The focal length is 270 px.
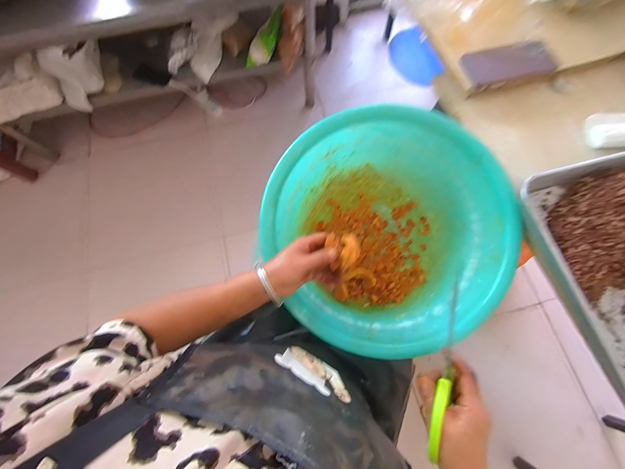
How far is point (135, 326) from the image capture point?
0.36m

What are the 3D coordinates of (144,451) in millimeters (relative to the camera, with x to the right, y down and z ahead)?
(-121, 157, 196)

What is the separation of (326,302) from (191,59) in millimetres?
1149

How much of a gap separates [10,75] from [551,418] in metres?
2.23

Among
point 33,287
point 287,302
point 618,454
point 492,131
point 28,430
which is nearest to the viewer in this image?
point 28,430

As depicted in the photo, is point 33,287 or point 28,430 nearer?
point 28,430

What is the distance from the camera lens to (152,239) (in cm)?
131.6

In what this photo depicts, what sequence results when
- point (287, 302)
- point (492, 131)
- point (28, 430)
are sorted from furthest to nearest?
point (492, 131) → point (287, 302) → point (28, 430)

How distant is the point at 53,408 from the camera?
7.67 inches

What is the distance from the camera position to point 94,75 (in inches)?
40.21

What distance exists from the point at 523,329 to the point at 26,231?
2.28 metres

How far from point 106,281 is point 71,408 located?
137.6 centimetres

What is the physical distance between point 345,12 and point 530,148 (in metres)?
1.51

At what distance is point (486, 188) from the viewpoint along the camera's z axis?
0.48 meters

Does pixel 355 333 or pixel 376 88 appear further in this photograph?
pixel 376 88

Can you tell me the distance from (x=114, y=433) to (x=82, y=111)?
1444mm

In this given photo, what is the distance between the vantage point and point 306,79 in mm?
1243

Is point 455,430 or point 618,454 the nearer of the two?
point 455,430

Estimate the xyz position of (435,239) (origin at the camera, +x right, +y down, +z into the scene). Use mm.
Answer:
(274, 12, 608)

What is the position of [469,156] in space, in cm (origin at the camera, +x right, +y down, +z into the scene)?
(27.8, -13.9, 48.2)

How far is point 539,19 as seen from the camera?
50.8 centimetres

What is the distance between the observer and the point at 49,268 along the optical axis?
1330mm

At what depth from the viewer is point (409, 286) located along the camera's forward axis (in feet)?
1.95
